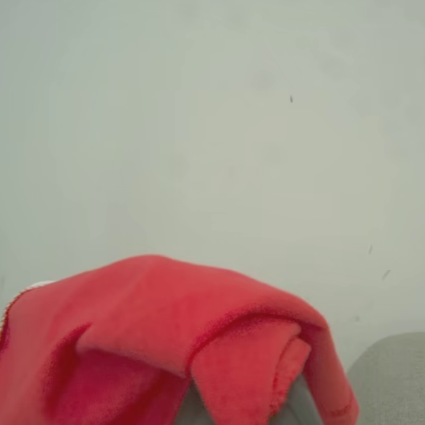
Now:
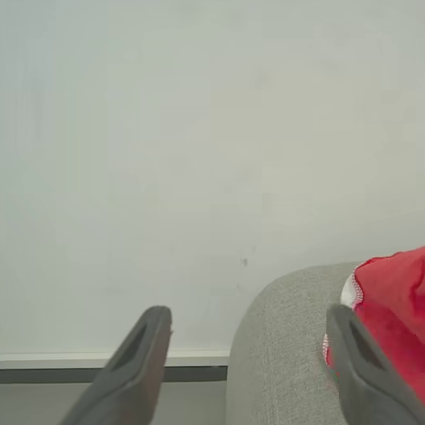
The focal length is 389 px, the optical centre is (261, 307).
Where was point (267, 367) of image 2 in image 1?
[377, 398]
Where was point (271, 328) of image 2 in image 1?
[383, 372]
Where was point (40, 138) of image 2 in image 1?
[226, 206]
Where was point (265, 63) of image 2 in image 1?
[405, 172]
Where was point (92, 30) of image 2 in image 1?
[283, 139]
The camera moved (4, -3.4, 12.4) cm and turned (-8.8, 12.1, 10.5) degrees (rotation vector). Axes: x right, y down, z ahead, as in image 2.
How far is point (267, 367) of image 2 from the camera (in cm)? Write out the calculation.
Match in image 1: (377, 398)
Lens distortion: small
Corrected for the turn = (377, 398) rotated by (8.8, -12.1, -10.5) degrees = (299, 321)
Shift in y = 321 - 367 = -46 px
Pixels from centre = 321 - 307 = 14 px
Depth = (focal length × move down - pixels from centre × move ahead) / shift = (389 × (-3.4) - 14 × 12.4) / (-46) = (-1322.6 - 173.6) / (-46) = -1496.2 / (-46) = 32.5 cm
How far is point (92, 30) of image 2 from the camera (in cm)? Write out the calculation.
Match in image 1: (283, 139)
Lens distortion: too large to triangulate
Depth by eye ≈ 40.2 cm
